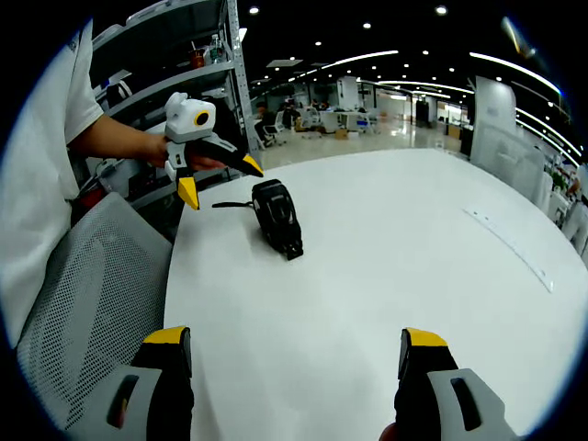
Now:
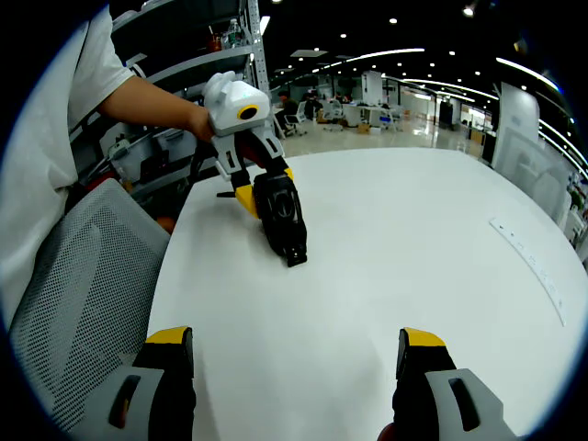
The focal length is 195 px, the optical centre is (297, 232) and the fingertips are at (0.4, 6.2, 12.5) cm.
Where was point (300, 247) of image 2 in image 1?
[296, 243]
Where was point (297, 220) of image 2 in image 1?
[292, 220]
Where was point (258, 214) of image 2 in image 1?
[258, 218]
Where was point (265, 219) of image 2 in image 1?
[265, 221]
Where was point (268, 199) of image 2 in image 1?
[267, 203]
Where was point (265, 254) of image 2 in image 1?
[265, 252]
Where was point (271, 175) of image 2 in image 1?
[267, 183]
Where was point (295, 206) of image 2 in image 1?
[290, 208]
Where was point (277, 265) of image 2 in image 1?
[277, 260]
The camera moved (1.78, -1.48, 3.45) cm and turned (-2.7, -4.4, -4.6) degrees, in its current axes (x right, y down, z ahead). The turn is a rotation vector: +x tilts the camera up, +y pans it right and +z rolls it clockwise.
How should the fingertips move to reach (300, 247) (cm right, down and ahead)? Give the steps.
Match in image 1: (296, 243)
Lens distortion: small
Corrected for the turn = (296, 243) rotated by (2.7, 4.4, 4.6) degrees = (310, 234)
Parallax in y = 234 - 247 = -13 px
Pixels from centre = 234 - 232 = 2 px
Depth = (focal length * move down - pixels from centre * move ahead) / parallax = (195 * (-1.48) - 2 * 3.45) / (-13) = (-288.6 - 6.9) / (-13) = -295.5 / (-13) = 22.7 cm
Right of the camera: about 0.3 cm
Down from the camera: about 1.9 cm
From the fingertips = (right, down, depth) - fingertips = (0.3, 1.9, 22.7) - (0.4, 6.2, 12.5) = (-0.1, -4.3, 10.2) cm
Between the fingers? no
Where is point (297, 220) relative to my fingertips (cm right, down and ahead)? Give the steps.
Match in image 1: (292, 220)
Lens distortion: too large to triangulate
Depth: about 23.0 cm
Right of the camera = (x - centre x) * depth / focal length = (297 - 297) * 23.0 / 195 = 0.0 cm
Down from the camera = (y - centre y) * depth / focal length = (220 - 232) * 23.0 / 195 = -1.4 cm
From the fingertips = (right, down, depth) - fingertips = (0.0, -1.4, 23.0) - (0.4, 6.2, 12.5) = (-0.4, -7.6, 10.5) cm
Between the fingers? no
